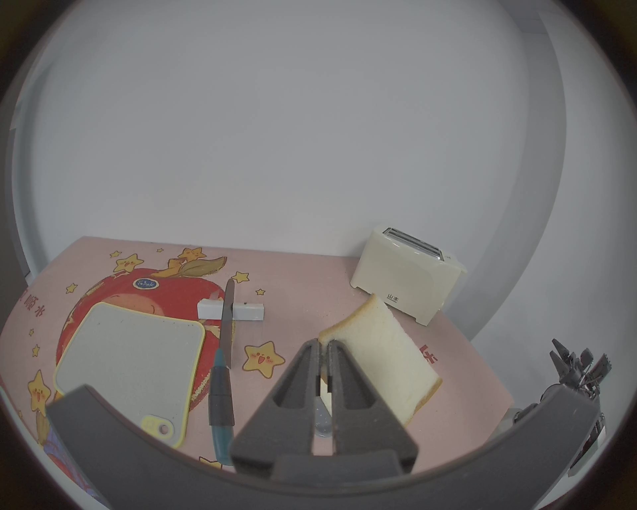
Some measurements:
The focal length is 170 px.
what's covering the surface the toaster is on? a pink cover with cartoon prints
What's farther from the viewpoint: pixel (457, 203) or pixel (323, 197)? Pixel (457, 203) is more distant.
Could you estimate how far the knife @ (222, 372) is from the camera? Its depth is about 15.1 cm.
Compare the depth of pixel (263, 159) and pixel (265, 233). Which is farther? Pixel (265, 233) is further away.
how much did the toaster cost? Can't tell the toaster's price from the photo.
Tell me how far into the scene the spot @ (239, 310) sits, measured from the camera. 28.1 cm.
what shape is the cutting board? rectangle with rounded corners
